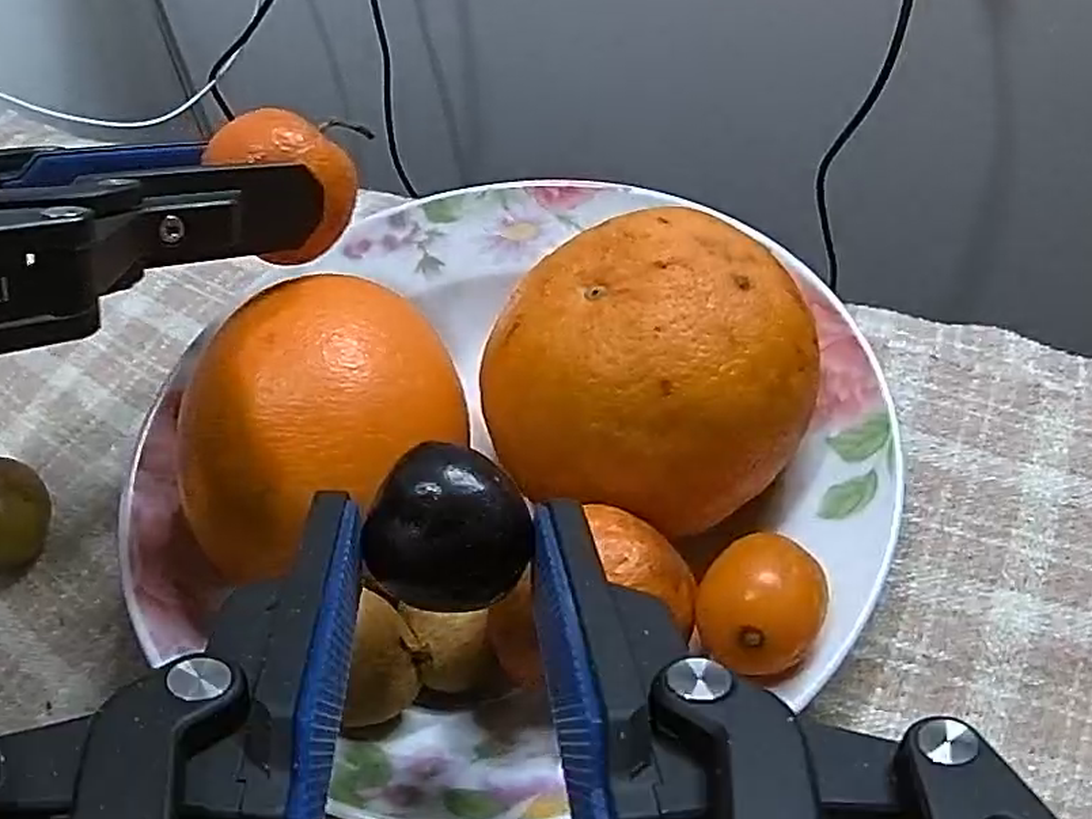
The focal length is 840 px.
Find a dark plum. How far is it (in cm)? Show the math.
Position in the image: (447, 524)
Edges: (378, 491), (521, 580)
Span in pixels = √((521 − 378)² + (580 − 491)²) = 168 px
True span ≈ 2.5 cm
Depth = focal length × true span ÷ span in pixels = 840 × 2.5 ÷ 168 = 12.5 cm
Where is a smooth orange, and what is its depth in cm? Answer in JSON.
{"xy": [321, 416], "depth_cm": 15.5}
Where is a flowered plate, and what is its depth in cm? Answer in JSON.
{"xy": [872, 484], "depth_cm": 15.3}
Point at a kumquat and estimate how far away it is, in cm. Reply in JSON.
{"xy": [762, 605], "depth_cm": 12.6}
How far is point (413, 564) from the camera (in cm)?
11.5
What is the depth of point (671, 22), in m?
0.363
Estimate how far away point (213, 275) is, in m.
0.297
